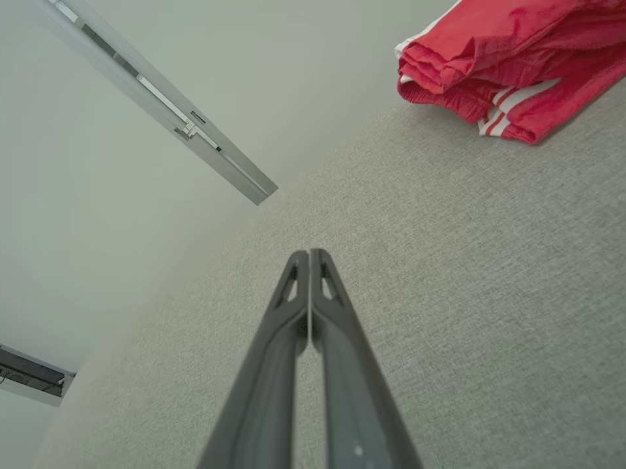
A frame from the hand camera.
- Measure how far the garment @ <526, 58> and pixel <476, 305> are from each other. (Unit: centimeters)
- 15.1 cm
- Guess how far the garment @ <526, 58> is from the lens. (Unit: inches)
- 7.7 in
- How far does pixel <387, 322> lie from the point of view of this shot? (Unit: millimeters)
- 203 mm
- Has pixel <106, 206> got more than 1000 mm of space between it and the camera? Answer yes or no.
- no
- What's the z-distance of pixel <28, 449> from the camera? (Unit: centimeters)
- 80.9 cm
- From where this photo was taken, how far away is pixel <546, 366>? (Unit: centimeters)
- 14.3 cm
